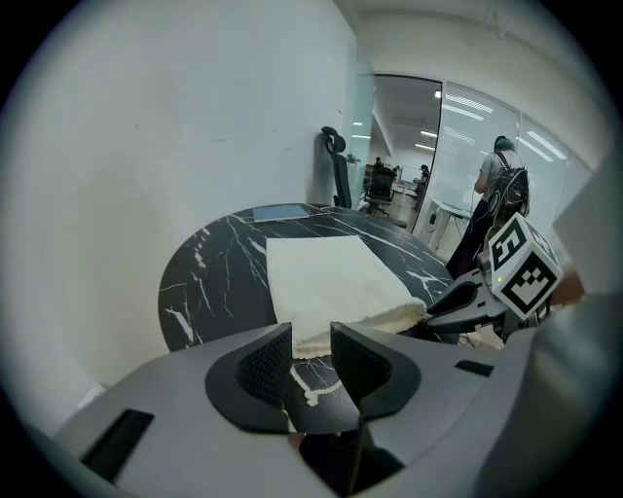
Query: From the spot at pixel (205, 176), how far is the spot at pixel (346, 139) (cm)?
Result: 133.8
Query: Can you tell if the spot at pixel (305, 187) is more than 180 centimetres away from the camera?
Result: No
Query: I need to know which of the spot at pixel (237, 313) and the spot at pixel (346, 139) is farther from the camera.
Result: spot at pixel (346, 139)
